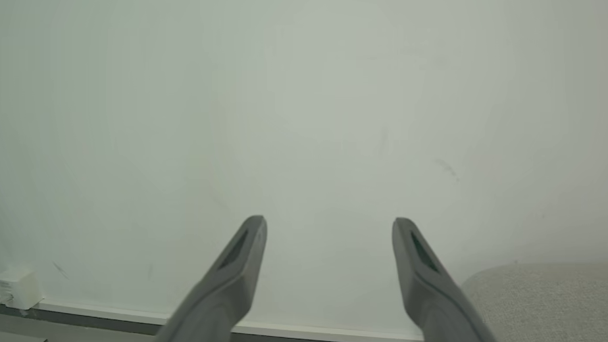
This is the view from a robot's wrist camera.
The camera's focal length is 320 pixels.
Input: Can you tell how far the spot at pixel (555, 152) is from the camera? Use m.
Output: It's 0.461 m away.
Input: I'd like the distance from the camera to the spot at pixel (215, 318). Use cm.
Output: It's 7.4 cm away.
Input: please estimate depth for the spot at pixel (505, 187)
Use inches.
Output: 19.5 in from the camera.
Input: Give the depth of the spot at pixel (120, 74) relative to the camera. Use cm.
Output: The camera is 61.8 cm from the spot at pixel (120, 74).
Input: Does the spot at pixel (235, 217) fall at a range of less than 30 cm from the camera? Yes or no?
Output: no
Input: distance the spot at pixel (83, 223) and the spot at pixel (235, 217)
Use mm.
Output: 379 mm
